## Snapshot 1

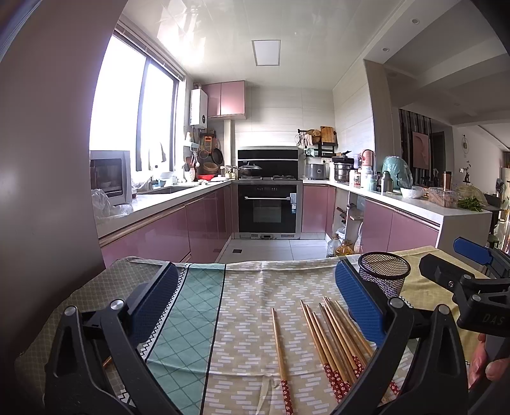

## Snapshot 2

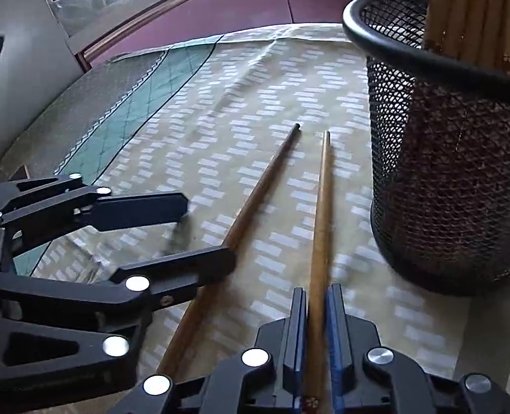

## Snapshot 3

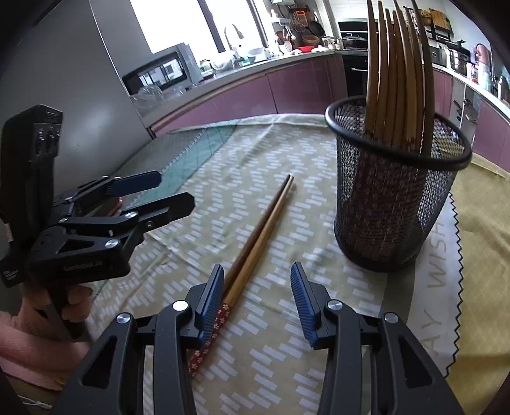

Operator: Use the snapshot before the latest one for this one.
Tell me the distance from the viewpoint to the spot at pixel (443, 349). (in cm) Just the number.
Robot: 9
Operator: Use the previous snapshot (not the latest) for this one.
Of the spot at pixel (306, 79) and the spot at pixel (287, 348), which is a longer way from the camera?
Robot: spot at pixel (306, 79)
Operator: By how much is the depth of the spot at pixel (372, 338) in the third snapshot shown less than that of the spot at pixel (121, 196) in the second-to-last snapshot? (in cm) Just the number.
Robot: 9
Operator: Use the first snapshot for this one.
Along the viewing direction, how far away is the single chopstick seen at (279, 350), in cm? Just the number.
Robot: 21
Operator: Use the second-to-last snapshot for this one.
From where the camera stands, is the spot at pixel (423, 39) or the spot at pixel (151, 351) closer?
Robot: spot at pixel (423, 39)
